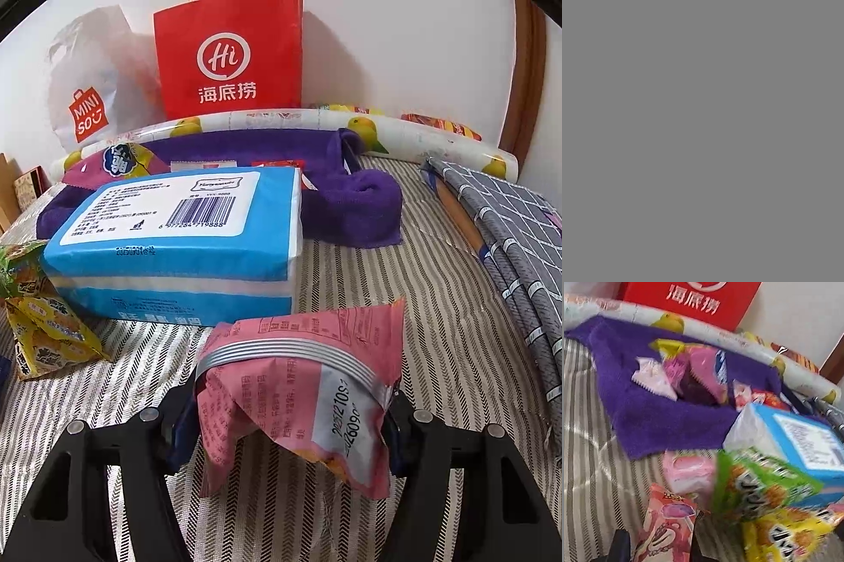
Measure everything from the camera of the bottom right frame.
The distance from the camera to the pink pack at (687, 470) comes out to 187 mm.
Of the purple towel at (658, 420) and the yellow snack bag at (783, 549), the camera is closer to the yellow snack bag.
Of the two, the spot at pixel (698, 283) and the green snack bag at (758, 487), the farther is the spot at pixel (698, 283).
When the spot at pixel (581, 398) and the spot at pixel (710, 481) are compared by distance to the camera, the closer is the spot at pixel (710, 481).
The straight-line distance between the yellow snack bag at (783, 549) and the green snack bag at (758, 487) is 56 mm.
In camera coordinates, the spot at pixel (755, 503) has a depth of 149 mm.
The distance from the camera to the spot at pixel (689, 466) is 192 mm.
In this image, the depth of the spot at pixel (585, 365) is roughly 272 mm.
